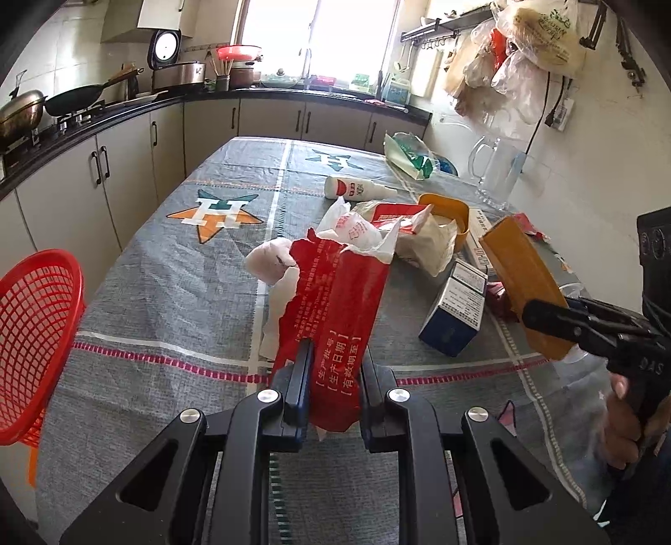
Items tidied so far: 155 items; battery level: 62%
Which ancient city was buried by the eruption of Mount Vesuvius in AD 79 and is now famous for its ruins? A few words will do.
Pompeii, in Italy
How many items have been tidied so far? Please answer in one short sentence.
So far, 155 items have been tidied.
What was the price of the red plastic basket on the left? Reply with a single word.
Unknown
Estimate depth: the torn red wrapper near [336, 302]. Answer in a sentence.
The distance from the camera to the torn red wrapper near [336, 302] is 0.090 m.
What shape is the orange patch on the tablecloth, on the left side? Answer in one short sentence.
The orange patch is shaped like a star.
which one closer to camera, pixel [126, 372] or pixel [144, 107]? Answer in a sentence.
From the camera's viewpoint, the closer of pixel [126, 372] and pixel [144, 107] is pixel [126, 372].
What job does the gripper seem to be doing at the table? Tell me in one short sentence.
It seems to be picking up a torn red and white packet from the cluttered table.
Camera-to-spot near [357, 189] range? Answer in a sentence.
As far as I can tell, the spot near [357, 189] is 0.305 m from the camera.
